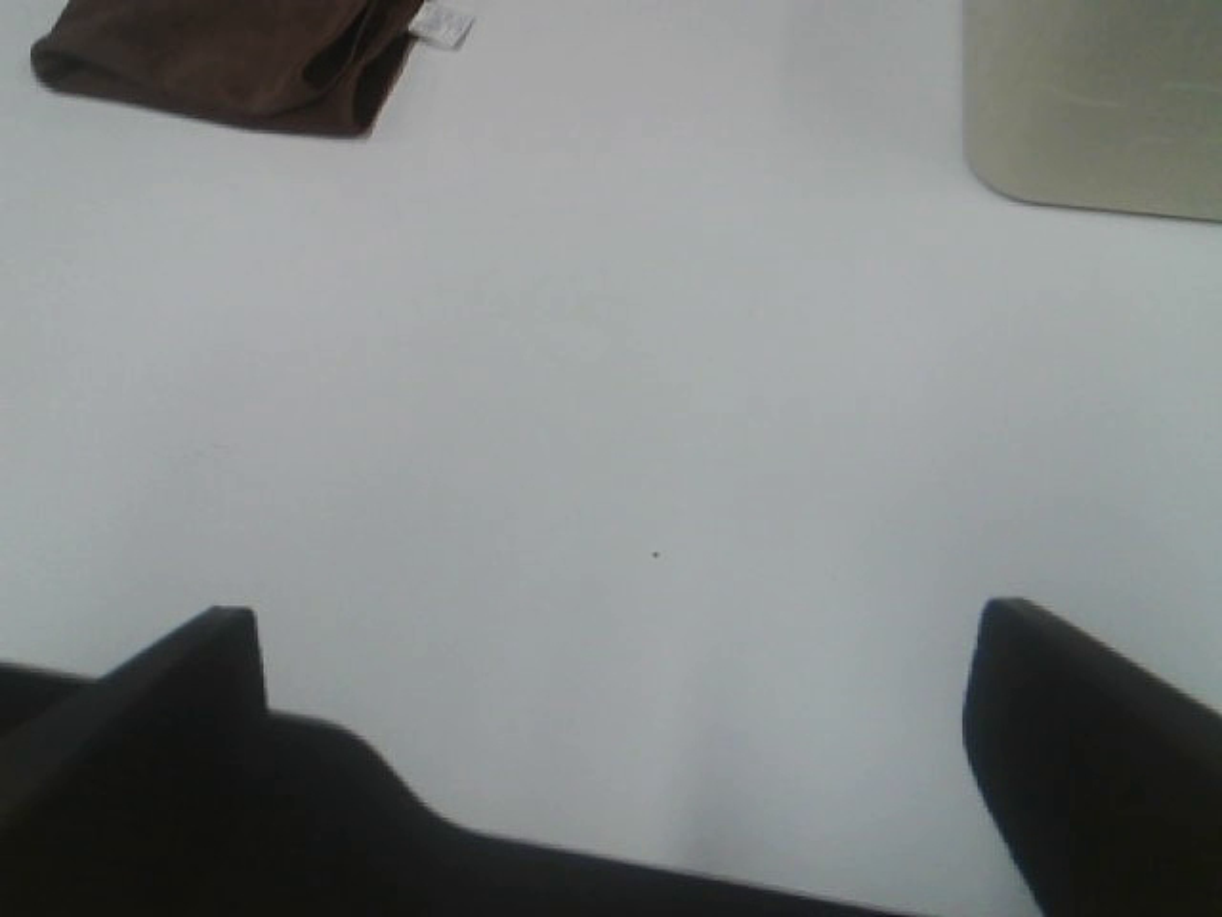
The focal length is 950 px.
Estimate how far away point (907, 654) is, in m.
0.341
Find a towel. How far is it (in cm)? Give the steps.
Position in the image: (237, 56)
Edge pixels: (33, 69), (401, 69)
Size in pixels = 401 - 33 = 368 px
Real size ≈ 17.8 cm
Distance = focal length × real size / size in pixels = 950 × 17.8 / 368 = 46.0 cm
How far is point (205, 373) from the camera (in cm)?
39.6
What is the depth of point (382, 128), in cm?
45.2
